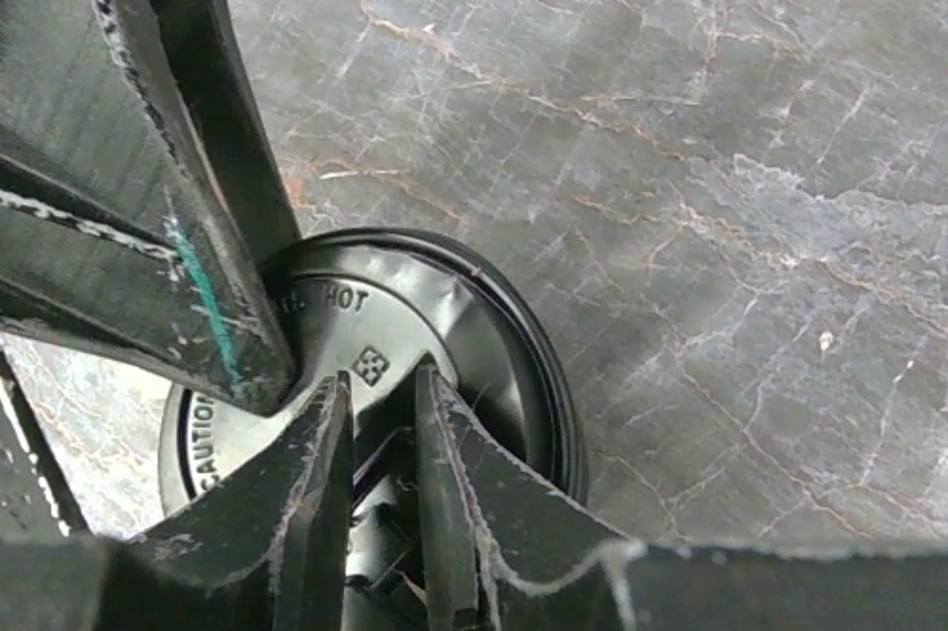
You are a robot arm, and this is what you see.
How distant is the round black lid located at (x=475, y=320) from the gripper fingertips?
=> around 0.9 inches
